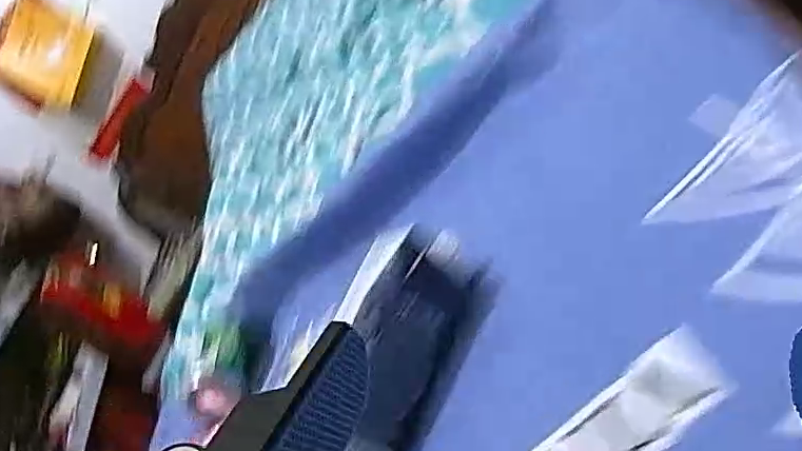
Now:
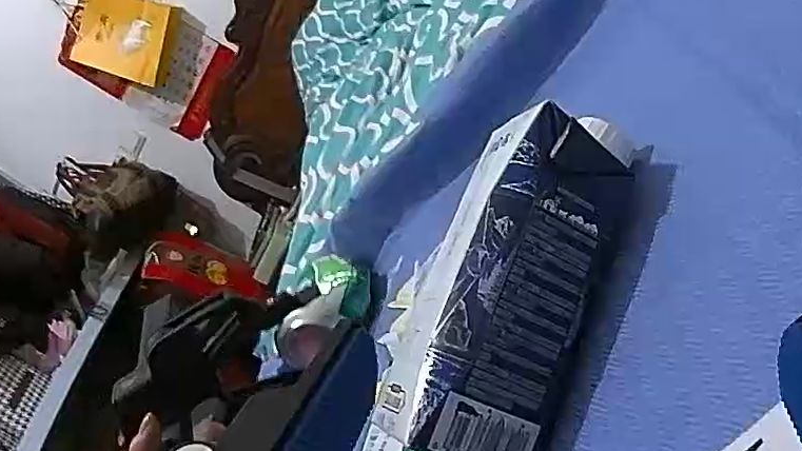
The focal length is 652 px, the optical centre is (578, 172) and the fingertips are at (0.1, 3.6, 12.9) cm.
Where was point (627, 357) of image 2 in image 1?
[451, 413]
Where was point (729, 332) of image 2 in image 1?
[512, 402]
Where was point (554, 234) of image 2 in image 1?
[409, 324]
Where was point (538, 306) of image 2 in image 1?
[394, 373]
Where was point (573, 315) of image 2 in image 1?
[420, 382]
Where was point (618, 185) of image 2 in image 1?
[457, 295]
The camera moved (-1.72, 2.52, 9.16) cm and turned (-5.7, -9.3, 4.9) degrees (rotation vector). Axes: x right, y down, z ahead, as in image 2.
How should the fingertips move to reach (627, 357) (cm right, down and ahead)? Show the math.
Same point in image 1: (451, 413)
Lens distortion: too large to triangulate
Estimated depth ≈ 18.9 cm
Right of the camera ≈ 1.5 cm
Down from the camera ≈ 5.5 cm
Offset = (right, down, depth) - fingertips = (1.5, 5.5, 18.9) - (0.1, 3.6, 12.9) = (1.4, 1.9, 6.0) cm
Between the fingers? no
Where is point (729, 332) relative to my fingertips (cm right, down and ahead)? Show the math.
Same point in image 1: (512, 402)
Lens distortion: too large to triangulate
Estimated depth ≈ 16.1 cm
Right of the camera ≈ 3.9 cm
Down from the camera ≈ 4.1 cm
Offset = (right, down, depth) - fingertips = (3.9, 4.1, 16.1) - (0.1, 3.6, 12.9) = (3.8, 0.5, 3.2) cm
Between the fingers? no
